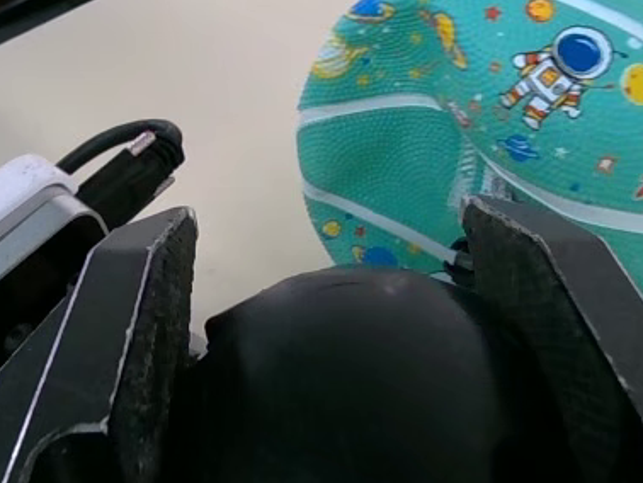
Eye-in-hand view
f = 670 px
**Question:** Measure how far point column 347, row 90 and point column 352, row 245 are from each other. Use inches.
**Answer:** 2.7 in.

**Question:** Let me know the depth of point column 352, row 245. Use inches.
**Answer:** 11.8 in.

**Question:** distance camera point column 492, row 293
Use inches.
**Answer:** 3.7 in.

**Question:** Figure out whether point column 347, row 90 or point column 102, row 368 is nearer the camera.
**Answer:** Point column 102, row 368.

